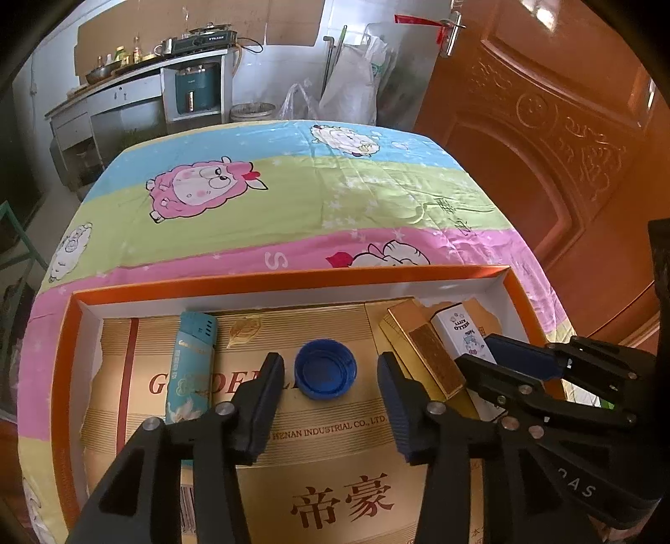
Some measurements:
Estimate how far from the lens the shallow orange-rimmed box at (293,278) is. 0.129 m
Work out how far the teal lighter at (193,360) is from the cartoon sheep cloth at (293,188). 0.170 m
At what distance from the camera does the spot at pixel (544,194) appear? 0.375 m
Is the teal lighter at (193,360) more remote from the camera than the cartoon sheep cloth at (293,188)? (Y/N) N
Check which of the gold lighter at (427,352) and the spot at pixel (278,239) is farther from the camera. the spot at pixel (278,239)
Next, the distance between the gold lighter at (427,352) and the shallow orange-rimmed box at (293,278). 0.079 m
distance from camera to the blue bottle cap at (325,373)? 0.124 m
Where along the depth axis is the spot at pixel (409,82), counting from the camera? 0.938 m
